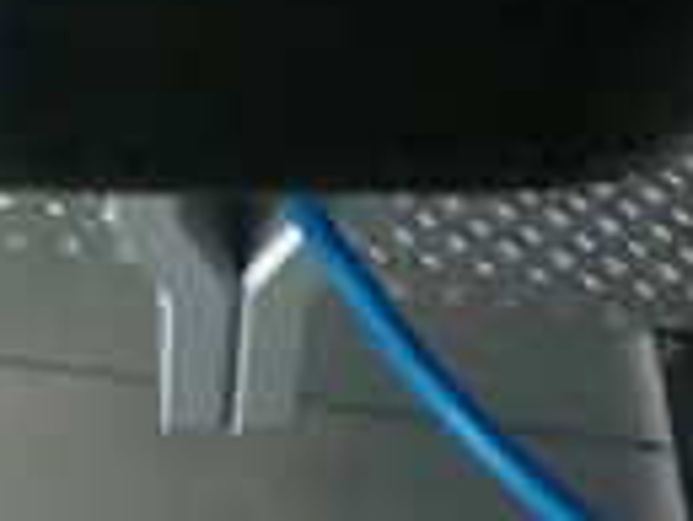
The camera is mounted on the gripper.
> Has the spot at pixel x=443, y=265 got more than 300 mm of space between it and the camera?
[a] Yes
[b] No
a
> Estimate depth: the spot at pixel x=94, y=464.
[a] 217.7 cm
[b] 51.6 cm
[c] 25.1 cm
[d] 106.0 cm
b
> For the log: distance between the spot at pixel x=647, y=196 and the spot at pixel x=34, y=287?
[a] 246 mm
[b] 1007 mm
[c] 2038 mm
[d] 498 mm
a
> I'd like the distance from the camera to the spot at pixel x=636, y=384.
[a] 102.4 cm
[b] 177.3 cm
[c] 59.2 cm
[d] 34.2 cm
c
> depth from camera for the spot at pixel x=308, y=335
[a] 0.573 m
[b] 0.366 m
a
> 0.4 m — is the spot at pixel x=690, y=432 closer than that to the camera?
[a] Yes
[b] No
b
